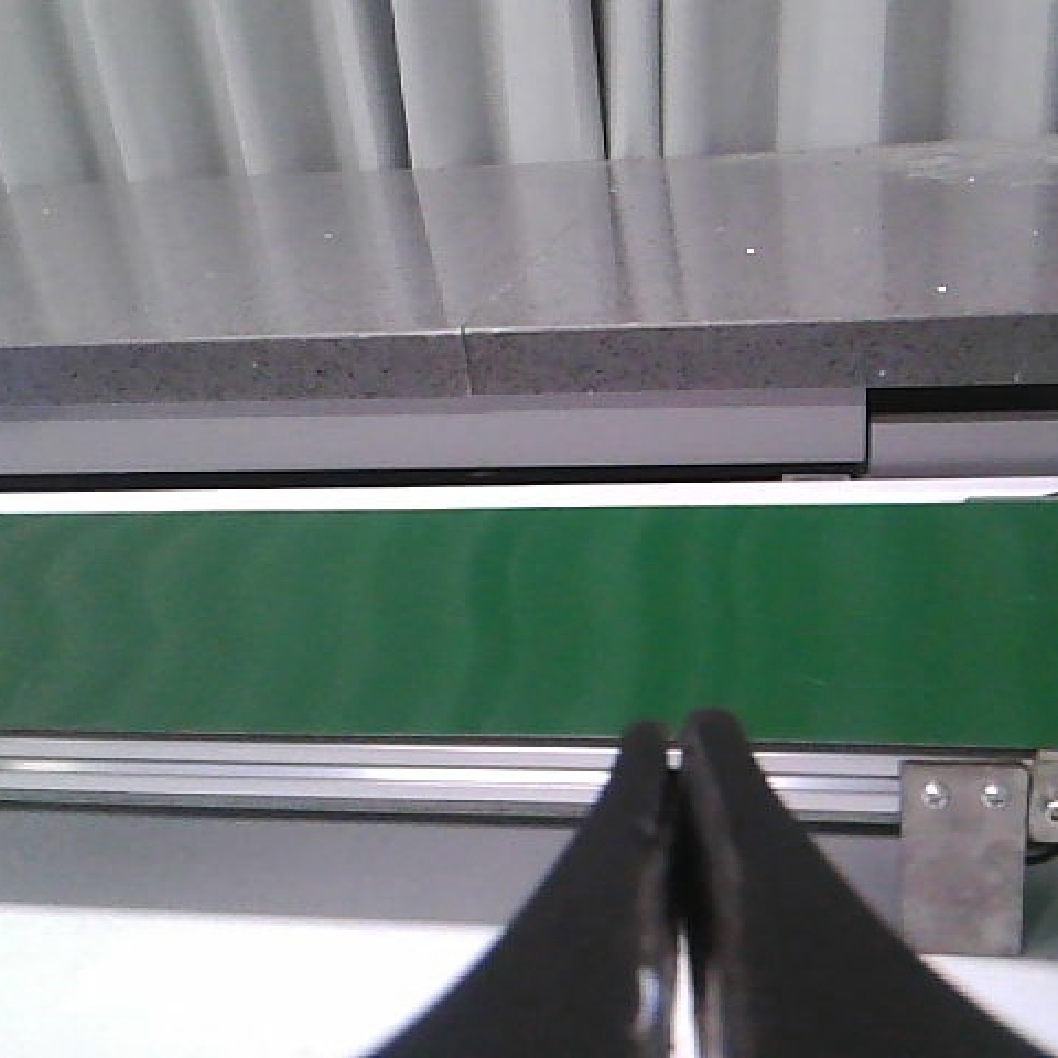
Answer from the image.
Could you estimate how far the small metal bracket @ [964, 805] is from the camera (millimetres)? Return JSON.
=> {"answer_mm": 292}
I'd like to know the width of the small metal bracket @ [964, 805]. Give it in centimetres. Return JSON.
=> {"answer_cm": 3.3}
